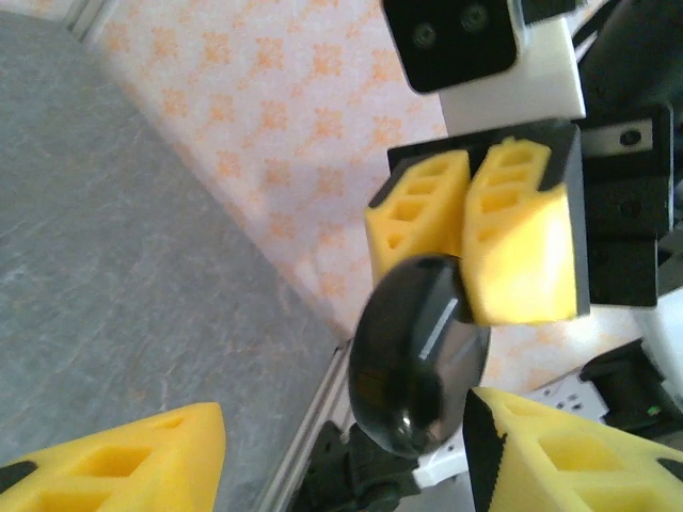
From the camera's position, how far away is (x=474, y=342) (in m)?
0.099

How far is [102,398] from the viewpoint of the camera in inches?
15.23

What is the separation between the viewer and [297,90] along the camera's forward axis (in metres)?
0.669

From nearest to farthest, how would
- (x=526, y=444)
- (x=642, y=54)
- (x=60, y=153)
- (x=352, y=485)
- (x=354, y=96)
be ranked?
1. (x=526, y=444)
2. (x=642, y=54)
3. (x=352, y=485)
4. (x=60, y=153)
5. (x=354, y=96)

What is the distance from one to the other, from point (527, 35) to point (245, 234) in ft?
2.025

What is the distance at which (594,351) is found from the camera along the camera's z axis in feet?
2.263

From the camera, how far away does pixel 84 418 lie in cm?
36.6

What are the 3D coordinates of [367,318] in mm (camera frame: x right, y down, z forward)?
(7, 14, 94)

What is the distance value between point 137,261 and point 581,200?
50.2cm

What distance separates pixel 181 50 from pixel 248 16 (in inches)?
5.23

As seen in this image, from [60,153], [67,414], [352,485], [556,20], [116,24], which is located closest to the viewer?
[556,20]

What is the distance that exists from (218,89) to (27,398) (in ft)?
1.775

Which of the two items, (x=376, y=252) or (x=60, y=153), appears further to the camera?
(x=60, y=153)

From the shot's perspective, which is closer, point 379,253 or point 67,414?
point 379,253

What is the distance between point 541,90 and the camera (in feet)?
0.506

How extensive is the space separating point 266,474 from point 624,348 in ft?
1.323

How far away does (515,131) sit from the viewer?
0.140 meters

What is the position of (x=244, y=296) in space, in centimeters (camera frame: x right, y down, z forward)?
(-13.5, 5.8, 62.2)

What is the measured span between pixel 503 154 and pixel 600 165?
0.148 ft

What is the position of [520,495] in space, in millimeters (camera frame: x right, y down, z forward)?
(29, 37, 65)

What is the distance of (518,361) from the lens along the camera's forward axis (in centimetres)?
72.9

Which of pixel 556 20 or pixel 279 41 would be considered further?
pixel 279 41

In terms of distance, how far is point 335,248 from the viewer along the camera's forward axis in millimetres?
743
